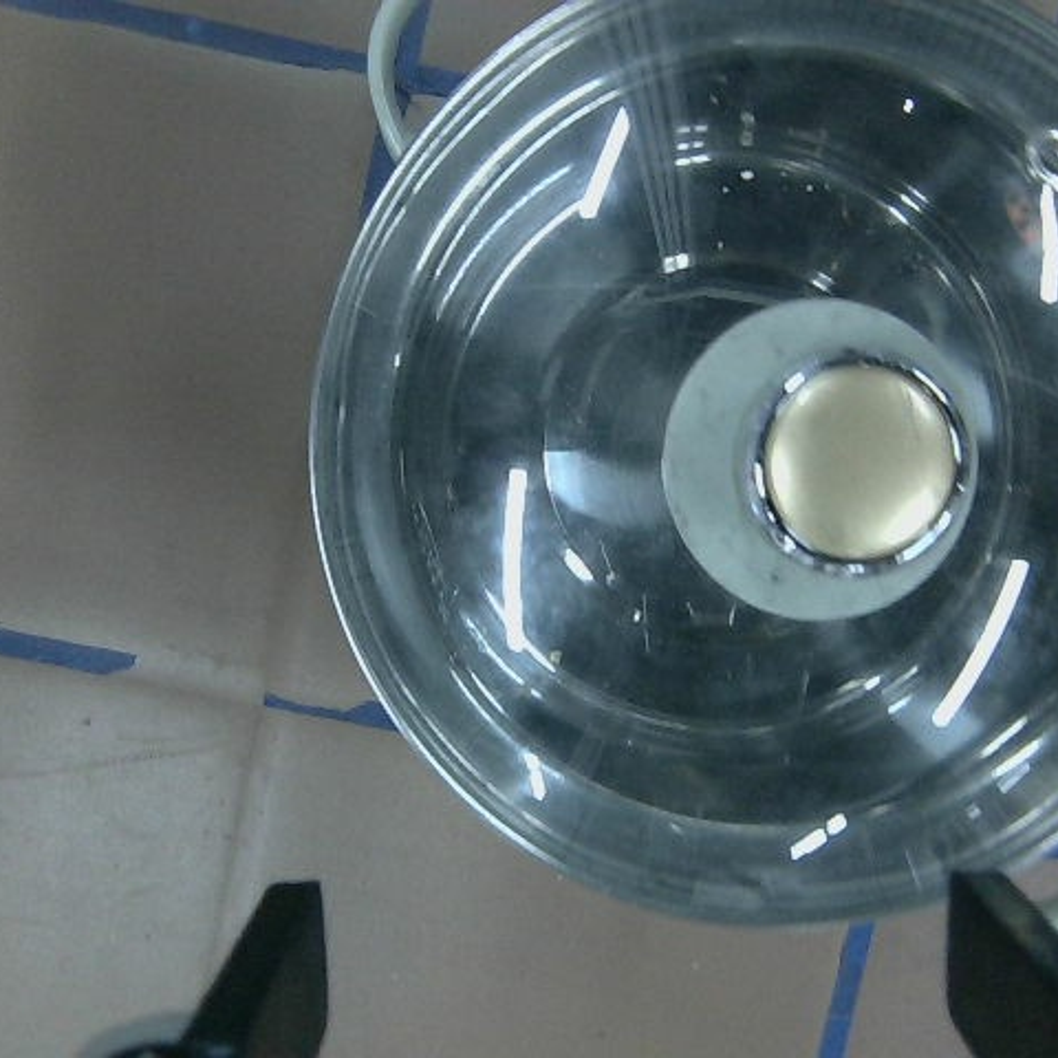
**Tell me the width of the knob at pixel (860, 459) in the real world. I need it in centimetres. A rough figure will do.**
6

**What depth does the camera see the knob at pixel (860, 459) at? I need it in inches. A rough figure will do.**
8

